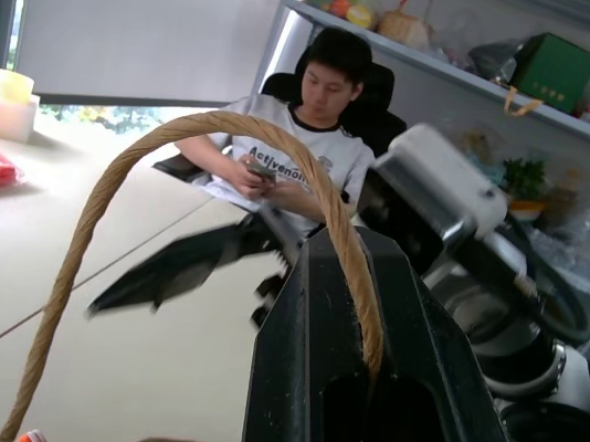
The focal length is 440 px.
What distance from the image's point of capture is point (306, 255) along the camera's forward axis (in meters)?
0.075

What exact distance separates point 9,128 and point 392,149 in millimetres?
679

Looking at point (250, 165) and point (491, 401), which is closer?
point (491, 401)

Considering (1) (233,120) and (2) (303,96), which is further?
(2) (303,96)

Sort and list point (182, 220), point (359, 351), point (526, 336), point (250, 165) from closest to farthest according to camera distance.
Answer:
point (359, 351) → point (526, 336) → point (182, 220) → point (250, 165)

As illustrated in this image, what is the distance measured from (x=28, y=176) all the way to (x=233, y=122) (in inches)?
25.12

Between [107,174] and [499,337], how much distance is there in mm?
261

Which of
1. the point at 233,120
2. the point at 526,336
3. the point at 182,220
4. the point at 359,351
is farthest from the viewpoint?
the point at 182,220

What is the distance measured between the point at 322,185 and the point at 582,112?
63.90 inches

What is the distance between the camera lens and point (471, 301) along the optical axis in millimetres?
234

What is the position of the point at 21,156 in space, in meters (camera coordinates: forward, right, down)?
(0.651, -0.410, -0.097)

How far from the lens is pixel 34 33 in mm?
934

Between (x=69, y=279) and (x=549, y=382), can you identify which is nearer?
(x=69, y=279)

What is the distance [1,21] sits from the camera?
0.889 m

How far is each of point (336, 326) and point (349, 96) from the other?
3.765 feet

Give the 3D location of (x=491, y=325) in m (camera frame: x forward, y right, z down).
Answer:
(0.266, 0.120, 0.064)

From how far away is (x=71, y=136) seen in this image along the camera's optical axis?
788 millimetres

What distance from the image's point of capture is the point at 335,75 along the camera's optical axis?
3.575 feet

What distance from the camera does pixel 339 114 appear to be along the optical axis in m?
1.210

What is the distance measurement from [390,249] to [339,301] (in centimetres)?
1.8

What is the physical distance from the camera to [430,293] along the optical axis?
0.237 feet

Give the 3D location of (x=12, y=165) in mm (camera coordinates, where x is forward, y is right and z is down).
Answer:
(556, -362, -72)

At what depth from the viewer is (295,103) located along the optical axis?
1.220 meters
